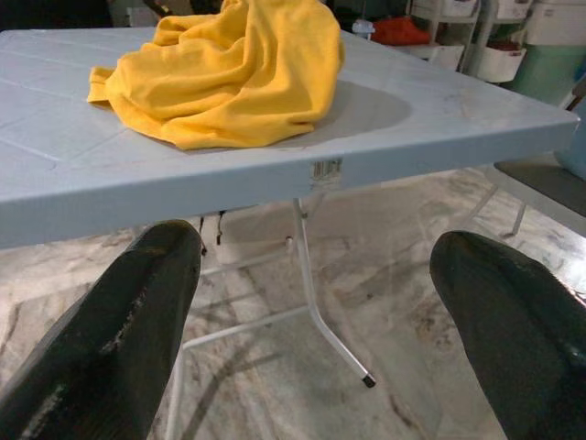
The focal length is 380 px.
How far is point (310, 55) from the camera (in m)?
0.37
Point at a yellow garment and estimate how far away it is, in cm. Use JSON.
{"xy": [241, 77], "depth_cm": 35.7}
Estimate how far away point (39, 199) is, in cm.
28.4
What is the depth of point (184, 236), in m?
0.09
